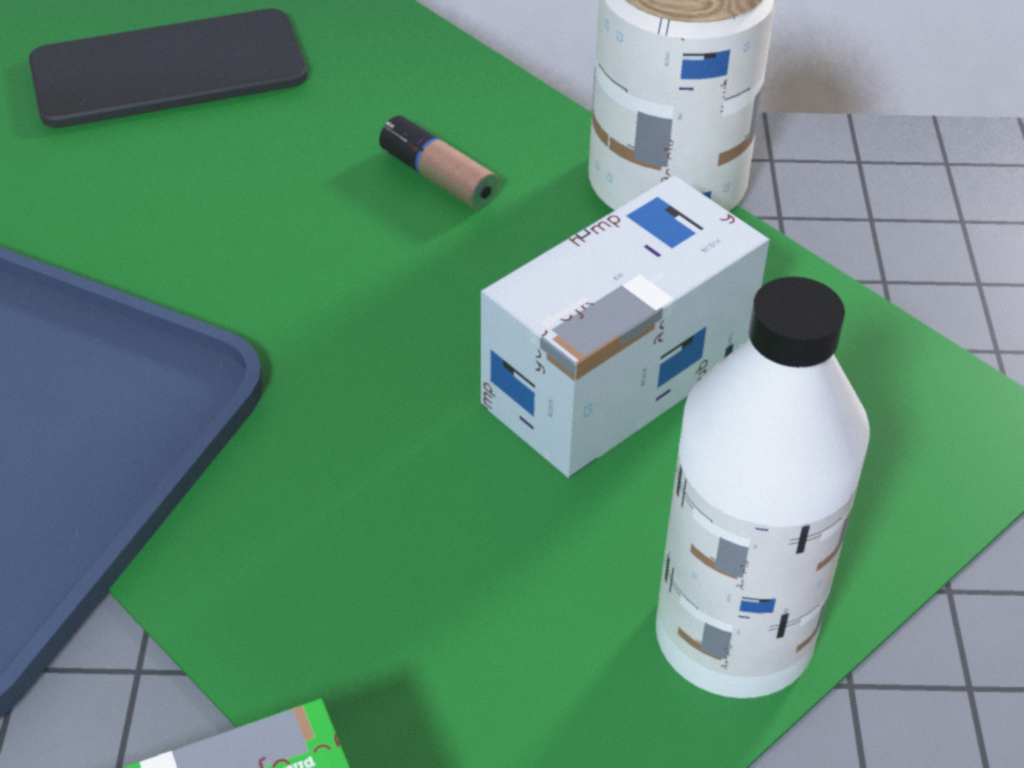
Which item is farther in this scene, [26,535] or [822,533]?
[26,535]

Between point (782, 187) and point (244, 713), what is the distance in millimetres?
413

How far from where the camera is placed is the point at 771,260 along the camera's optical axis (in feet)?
2.682

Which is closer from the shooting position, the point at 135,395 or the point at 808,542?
the point at 808,542

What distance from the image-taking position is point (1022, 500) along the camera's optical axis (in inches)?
28.00

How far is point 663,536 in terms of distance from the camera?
695 mm

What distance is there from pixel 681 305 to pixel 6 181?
382 mm

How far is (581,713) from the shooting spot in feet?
2.080

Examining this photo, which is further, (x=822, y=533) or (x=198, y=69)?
(x=198, y=69)

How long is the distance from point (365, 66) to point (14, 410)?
30.8cm

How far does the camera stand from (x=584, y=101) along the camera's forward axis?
1.329 metres

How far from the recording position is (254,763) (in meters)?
0.530

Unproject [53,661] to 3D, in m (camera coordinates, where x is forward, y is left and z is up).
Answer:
(0.650, 0.186, -0.112)

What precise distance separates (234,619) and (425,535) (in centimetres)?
8.9

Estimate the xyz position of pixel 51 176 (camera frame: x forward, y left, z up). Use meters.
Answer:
(0.856, 0.245, 0.110)

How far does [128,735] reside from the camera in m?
0.627

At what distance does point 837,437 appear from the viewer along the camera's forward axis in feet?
1.792
